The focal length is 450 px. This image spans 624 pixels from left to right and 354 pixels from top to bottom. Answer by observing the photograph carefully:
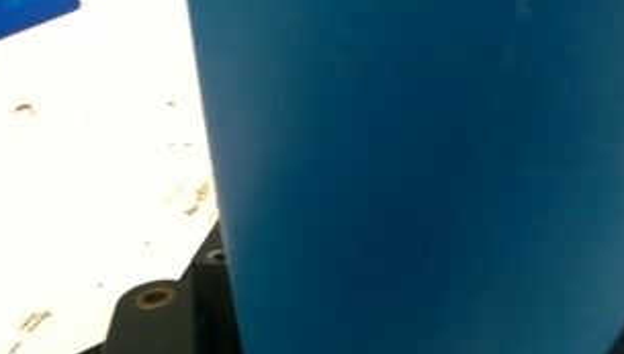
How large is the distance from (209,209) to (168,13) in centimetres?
23.4

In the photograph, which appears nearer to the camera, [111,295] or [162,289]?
[162,289]

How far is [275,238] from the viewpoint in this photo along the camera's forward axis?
48 mm

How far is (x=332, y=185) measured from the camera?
42mm

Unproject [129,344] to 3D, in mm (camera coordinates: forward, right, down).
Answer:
(64, -26, 24)

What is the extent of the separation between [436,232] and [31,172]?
0.700 feet

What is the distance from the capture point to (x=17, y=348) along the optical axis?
0.141m

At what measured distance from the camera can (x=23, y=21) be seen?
326 mm

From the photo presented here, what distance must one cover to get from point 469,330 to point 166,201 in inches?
6.39

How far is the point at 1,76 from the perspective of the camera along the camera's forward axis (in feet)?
0.902

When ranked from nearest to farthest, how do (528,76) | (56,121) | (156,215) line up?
(528,76) → (156,215) → (56,121)

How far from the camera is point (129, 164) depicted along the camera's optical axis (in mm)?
212

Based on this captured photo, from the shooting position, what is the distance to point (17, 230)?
0.180 meters

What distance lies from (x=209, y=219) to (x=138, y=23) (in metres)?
0.224

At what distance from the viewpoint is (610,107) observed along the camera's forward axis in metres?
0.036

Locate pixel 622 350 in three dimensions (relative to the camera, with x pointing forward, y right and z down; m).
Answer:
(0.067, 0.050, 0.028)

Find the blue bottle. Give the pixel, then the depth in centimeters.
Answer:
[463,193], 4.1 centimeters

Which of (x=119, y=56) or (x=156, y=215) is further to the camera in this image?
(x=119, y=56)
